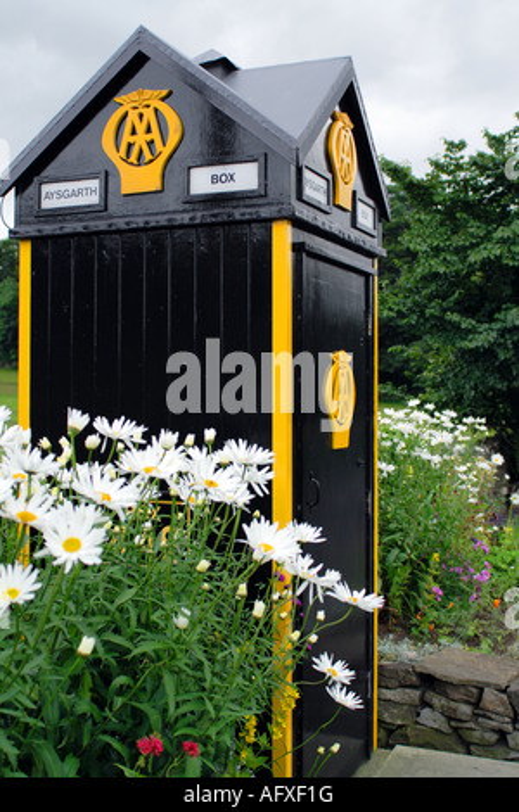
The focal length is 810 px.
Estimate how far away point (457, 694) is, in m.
4.357
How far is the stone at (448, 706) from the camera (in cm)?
438.7
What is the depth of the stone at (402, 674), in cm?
446.5
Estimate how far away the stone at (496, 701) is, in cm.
429.3
